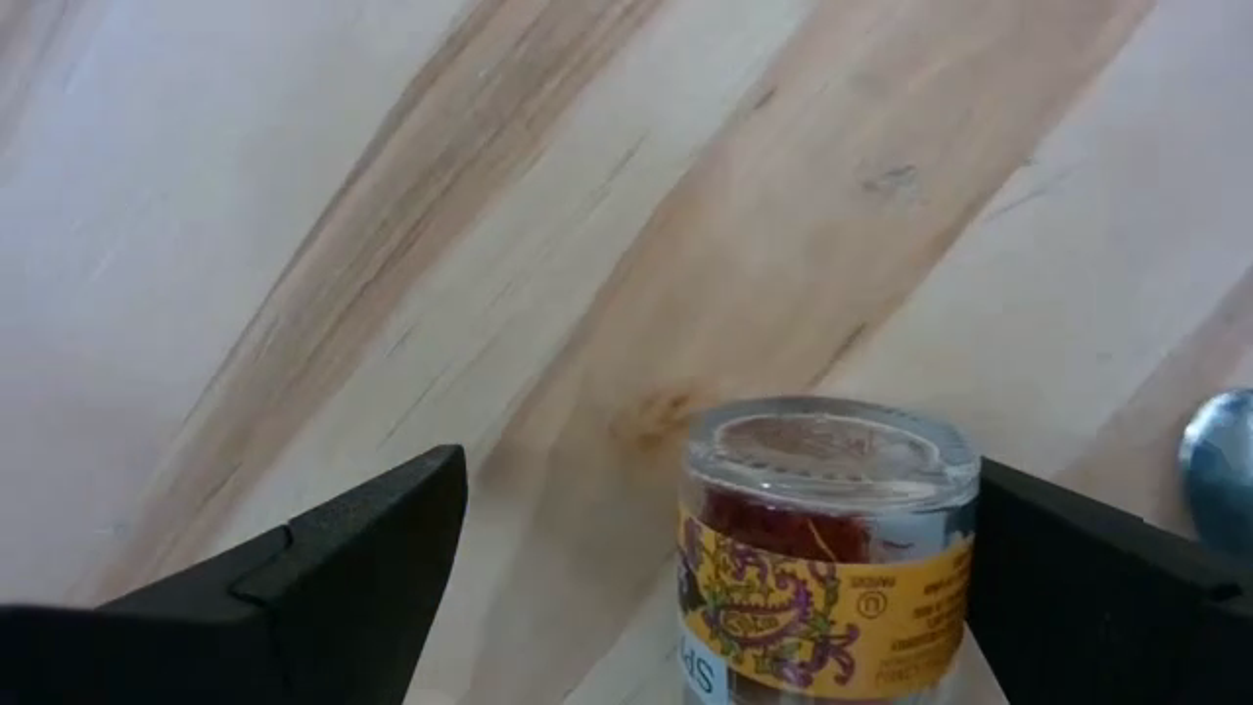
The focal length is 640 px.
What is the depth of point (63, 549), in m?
0.115
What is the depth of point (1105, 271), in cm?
10.7
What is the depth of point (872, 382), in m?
0.110
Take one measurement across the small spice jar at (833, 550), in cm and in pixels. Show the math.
Actual size ~ 3.8 cm
Opposite edges: (678, 550), (972, 550)
Size in the image = 972 - 678 = 294 px
